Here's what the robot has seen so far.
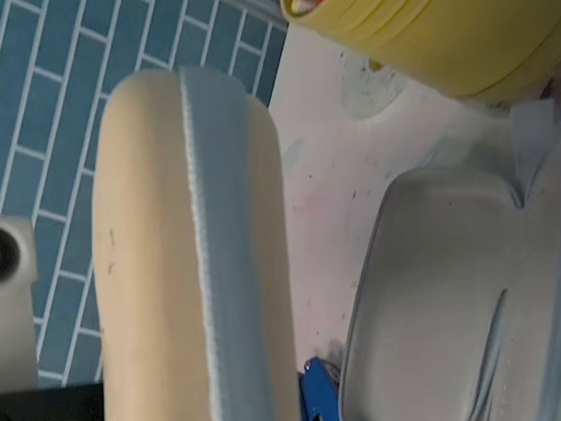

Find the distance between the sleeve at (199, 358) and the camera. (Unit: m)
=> 0.076
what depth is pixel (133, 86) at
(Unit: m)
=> 0.096
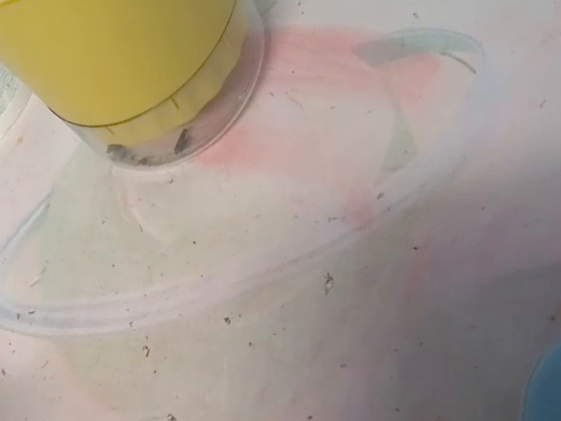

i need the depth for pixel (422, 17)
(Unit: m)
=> 0.280
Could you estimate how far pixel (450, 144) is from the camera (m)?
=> 0.250
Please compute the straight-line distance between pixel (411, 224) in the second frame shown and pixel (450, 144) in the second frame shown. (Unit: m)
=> 0.037
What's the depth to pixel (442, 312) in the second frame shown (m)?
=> 0.220
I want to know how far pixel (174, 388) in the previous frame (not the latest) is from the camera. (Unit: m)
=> 0.074
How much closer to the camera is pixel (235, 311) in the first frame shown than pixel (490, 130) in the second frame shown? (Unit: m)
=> 0.168
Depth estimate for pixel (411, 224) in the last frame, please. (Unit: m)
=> 0.239
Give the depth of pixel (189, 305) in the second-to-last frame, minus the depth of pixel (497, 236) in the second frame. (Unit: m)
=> -0.149
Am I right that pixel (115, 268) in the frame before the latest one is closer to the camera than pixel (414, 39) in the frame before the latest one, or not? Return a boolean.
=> True
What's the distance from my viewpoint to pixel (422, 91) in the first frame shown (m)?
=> 0.470
